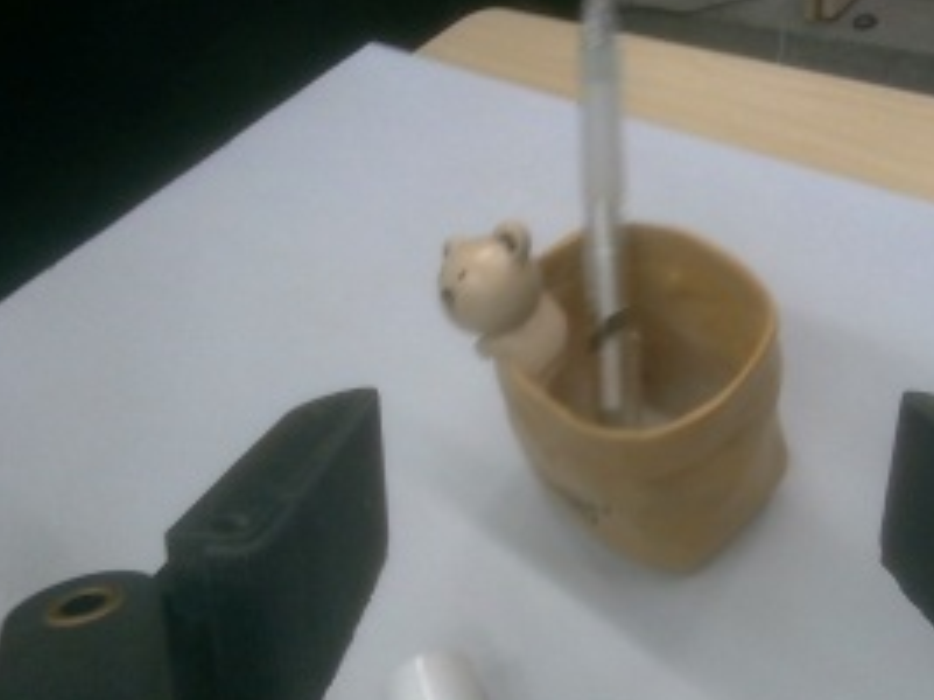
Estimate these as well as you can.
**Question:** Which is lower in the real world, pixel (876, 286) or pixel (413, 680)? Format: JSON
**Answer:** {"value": "pixel (876, 286)"}

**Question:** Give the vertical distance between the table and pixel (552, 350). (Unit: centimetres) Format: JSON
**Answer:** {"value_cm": 7.7}

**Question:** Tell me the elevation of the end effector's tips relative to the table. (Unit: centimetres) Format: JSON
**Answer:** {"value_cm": 12.9}

